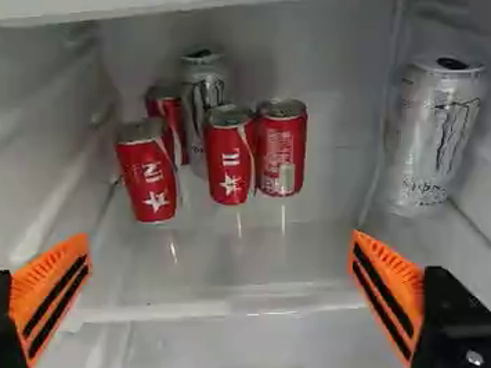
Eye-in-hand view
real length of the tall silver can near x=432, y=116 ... 6.2 inches
